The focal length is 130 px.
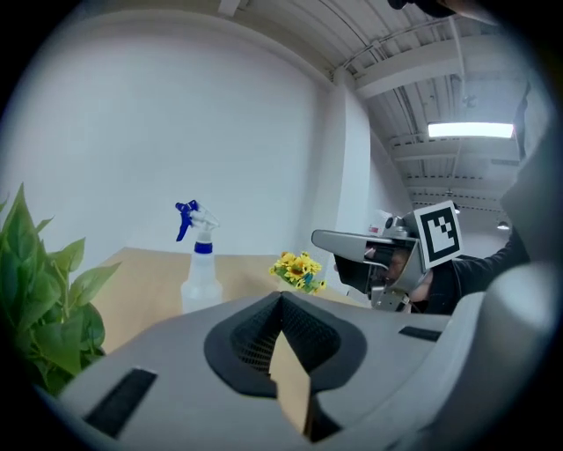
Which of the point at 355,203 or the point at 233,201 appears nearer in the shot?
the point at 233,201

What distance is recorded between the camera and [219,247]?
0.840m

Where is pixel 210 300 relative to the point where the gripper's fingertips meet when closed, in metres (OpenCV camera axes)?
(-0.151, 0.098, 0.116)

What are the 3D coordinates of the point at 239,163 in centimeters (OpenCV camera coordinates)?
(-28.3, -41.0, 81.5)

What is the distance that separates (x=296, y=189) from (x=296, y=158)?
26.9 cm

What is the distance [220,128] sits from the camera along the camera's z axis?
0.697 metres

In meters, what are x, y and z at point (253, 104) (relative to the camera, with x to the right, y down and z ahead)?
(-0.209, -0.883, 0.763)

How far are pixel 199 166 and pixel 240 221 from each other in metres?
0.444

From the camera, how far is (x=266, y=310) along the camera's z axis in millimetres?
83

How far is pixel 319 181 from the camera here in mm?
1198

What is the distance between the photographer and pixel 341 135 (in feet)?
3.445

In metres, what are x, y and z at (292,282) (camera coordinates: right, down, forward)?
(0.040, 0.227, 0.500)

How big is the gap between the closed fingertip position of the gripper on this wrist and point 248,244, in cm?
88.1

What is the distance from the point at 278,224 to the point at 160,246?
83.5cm

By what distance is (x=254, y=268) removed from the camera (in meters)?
0.809

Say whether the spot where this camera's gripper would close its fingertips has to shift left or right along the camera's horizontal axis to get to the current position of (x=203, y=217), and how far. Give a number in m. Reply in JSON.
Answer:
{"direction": "left", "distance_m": 0.167}

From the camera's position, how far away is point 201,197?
28.87 inches

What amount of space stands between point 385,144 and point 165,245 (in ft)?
9.520

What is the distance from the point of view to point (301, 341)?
0.248ft

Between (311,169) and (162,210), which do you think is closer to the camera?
(162,210)

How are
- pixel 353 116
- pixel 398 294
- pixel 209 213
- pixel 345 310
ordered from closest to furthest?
pixel 345 310 → pixel 398 294 → pixel 209 213 → pixel 353 116

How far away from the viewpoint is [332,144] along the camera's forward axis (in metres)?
1.110

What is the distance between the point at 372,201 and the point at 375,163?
0.540 m

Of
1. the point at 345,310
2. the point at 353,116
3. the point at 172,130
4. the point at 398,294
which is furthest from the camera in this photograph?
the point at 353,116

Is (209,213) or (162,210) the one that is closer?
(209,213)

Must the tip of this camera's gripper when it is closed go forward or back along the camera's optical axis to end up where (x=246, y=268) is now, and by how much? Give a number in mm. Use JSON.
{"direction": "forward", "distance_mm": 669}

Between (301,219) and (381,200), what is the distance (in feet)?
4.921
